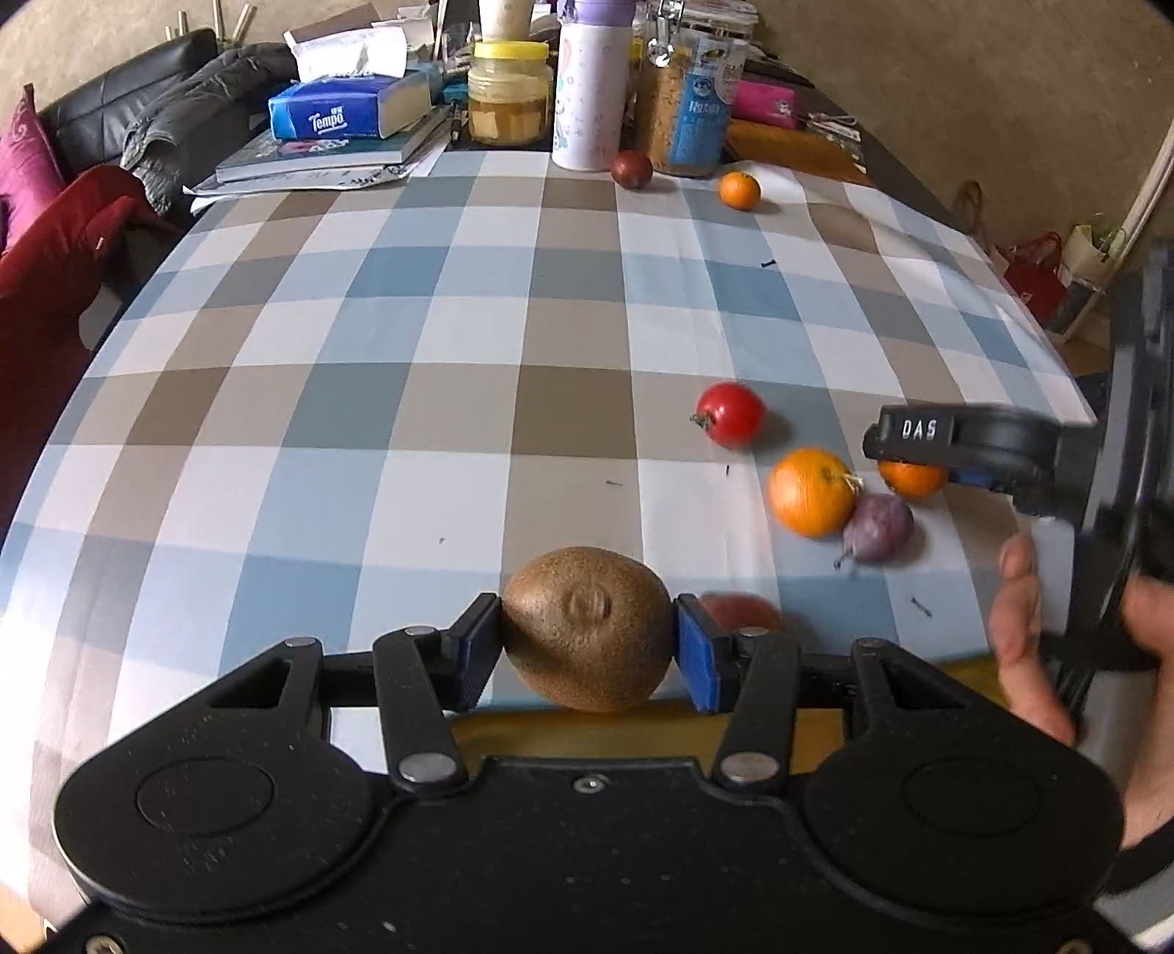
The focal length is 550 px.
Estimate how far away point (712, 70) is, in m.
0.370
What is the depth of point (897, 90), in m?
1.162
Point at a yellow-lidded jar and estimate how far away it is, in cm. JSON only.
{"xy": [511, 81], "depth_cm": 42.2}
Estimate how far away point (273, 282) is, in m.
0.339
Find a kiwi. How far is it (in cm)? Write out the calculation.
Location: (588, 617)
Edge pixels: (503, 631), (672, 628)
Span in the image = sqrt((672 - 503)**2 + (631 - 628)**2) = 169 px
Physical span ~ 4.3 cm
Depth = focal length * physical span / span in the image = 550 * 4.3 / 169 = 14.0 cm
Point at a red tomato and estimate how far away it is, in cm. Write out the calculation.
Location: (731, 412)
Edge pixels: (701, 396), (756, 429)
Span in the image = sqrt((756 - 701)**2 + (429 - 396)**2) = 64 px
Physical span ~ 3.3 cm
Depth = focal length * physical span / span in the image = 550 * 3.3 / 64 = 28.4 cm
